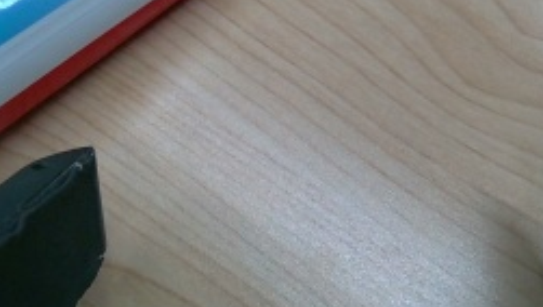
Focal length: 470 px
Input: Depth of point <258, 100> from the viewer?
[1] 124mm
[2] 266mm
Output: [1]
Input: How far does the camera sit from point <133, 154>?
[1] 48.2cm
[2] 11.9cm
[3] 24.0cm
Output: [2]
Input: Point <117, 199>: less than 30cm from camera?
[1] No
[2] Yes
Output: [2]
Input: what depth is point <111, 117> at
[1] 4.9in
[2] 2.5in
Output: [1]
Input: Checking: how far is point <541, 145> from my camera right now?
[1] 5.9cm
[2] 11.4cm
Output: [2]
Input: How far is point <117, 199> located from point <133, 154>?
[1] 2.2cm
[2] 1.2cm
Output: [2]
